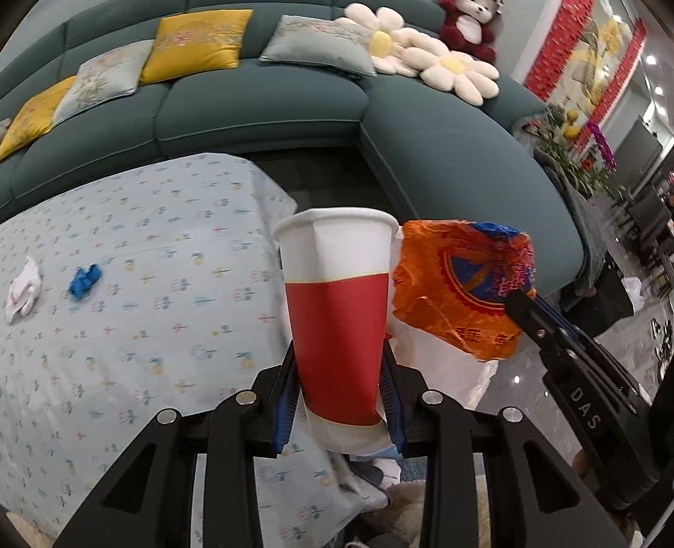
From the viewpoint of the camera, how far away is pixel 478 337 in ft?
0.505

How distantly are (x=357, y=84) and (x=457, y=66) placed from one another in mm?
619

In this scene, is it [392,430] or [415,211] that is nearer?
[392,430]

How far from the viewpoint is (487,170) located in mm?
612

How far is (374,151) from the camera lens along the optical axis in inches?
29.73

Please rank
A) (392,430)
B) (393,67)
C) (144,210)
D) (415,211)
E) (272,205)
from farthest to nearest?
(393,67) → (415,211) → (272,205) → (144,210) → (392,430)

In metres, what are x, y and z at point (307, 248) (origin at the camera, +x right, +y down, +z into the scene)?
(-0.009, -0.008, 0.083)

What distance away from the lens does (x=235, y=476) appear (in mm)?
44

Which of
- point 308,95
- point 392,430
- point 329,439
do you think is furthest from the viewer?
point 308,95

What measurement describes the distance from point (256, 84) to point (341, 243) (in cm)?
88.2

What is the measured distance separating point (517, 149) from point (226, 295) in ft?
3.498

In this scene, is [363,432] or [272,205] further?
[272,205]

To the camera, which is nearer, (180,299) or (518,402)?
(180,299)

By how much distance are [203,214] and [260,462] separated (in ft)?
0.994

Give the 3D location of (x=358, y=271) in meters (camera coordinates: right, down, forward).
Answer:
(0.007, -0.001, 0.085)

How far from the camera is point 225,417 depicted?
0.063 m

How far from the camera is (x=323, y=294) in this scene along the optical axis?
0.273 feet

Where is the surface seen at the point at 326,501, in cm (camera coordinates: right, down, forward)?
(-1.0, 20.7, 18.4)

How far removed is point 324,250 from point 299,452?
21.0 cm

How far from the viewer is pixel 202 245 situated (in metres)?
0.303

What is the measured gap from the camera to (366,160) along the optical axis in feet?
2.892

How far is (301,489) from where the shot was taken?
18.6 centimetres

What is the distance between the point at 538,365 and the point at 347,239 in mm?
1154
